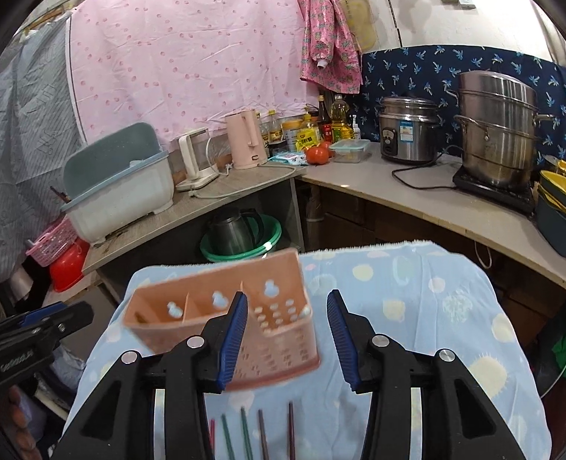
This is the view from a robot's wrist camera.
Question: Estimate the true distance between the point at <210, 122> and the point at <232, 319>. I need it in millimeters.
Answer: approx. 1005 mm

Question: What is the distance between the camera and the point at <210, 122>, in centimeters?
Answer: approx. 90.4 cm

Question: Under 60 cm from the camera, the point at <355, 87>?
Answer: no

